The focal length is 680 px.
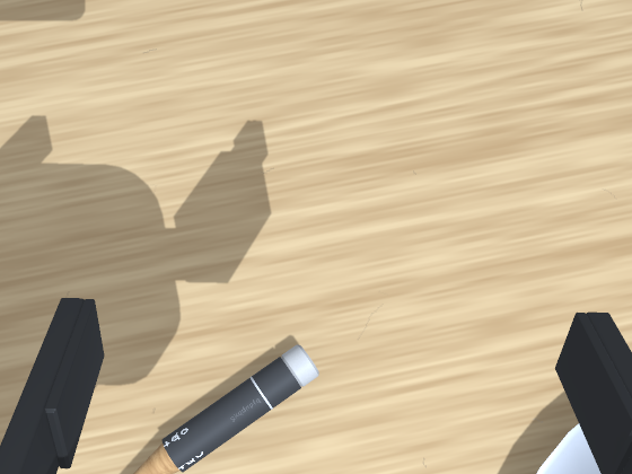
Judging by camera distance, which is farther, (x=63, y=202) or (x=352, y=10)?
(x=352, y=10)

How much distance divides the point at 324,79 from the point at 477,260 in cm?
10.7

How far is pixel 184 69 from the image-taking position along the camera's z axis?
309 millimetres

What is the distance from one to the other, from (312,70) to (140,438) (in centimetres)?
18.0

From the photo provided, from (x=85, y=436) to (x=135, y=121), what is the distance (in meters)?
0.14

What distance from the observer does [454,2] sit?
32.6 centimetres

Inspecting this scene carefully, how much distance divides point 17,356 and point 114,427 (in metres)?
0.05

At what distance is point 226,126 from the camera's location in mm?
306

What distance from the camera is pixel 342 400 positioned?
0.29 meters

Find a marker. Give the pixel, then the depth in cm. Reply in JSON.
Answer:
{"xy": [225, 418], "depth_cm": 26.9}

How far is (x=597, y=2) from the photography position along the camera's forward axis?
1.090 feet

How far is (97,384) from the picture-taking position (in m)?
0.28

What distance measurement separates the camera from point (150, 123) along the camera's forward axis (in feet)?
0.99

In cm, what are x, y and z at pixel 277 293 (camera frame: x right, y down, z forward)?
(-1.7, 2.5, 29.5)

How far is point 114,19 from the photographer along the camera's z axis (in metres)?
0.31

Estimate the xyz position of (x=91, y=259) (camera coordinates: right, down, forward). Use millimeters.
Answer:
(-98, 10, 290)
